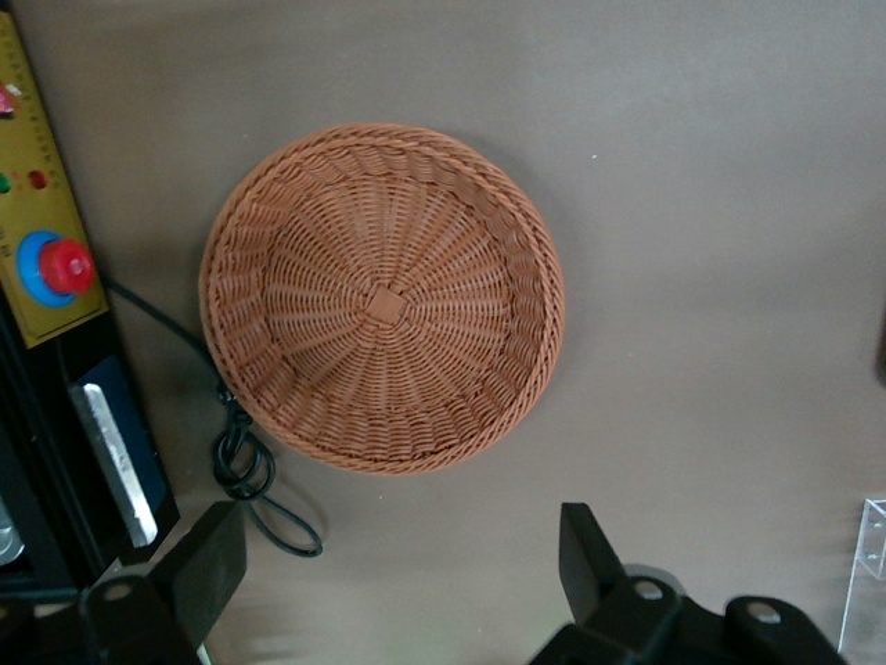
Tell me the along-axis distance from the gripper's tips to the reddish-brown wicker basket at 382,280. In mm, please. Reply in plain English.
The axial distance from the jaws to the reddish-brown wicker basket at 382,280 is 308mm.
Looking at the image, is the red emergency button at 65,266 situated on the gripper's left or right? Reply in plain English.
Measured against the claw, the red emergency button at 65,266 lies left.
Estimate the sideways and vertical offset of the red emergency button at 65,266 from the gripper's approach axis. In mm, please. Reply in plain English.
The in-plane displacement from the gripper axis to the red emergency button at 65,266 amounts to 277mm to the left and 66mm up.
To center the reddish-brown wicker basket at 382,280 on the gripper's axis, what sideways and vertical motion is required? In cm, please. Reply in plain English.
In gripper coordinates, pointing the fingers straight at the reddish-brown wicker basket at 382,280 calls for a shift of 4.1cm to the left and 5.3cm up.
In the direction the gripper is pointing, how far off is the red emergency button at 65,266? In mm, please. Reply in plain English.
The fingertips would draw level with the red emergency button at 65,266 after a forward move of 260mm.
